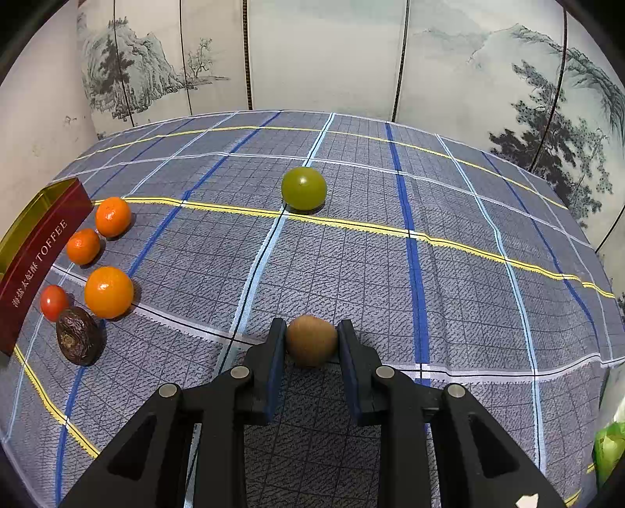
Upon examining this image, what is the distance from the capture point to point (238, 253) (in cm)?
16.6

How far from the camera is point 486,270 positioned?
159 mm

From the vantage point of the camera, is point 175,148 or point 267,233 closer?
point 267,233

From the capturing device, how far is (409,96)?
557 millimetres

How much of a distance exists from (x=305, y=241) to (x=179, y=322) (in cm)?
10.3

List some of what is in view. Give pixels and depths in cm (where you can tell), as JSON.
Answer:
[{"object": "dark passion fruit", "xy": [78, 341]}, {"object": "brown kiwi", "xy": [311, 341], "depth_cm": 10.6}, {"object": "small red tomato", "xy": [54, 302]}, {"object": "painted screen", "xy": [324, 55]}, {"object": "green fruit", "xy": [304, 188], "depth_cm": 17.6}]

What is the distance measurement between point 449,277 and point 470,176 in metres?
0.22

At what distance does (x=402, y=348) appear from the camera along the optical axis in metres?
0.12

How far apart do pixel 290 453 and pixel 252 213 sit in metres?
0.17

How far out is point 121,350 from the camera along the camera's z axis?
0.11m

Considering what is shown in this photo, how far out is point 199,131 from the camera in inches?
14.00

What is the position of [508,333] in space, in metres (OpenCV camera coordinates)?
(0.141, 0.048, 0.122)

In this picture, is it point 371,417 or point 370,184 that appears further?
point 370,184

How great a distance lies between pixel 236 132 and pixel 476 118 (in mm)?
681

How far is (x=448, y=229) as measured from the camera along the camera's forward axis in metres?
0.19

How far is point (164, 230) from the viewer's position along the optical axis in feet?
0.59

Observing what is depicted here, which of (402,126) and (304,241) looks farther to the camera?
(402,126)

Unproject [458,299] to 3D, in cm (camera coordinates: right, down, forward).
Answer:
(10.3, 2.3, 14.2)
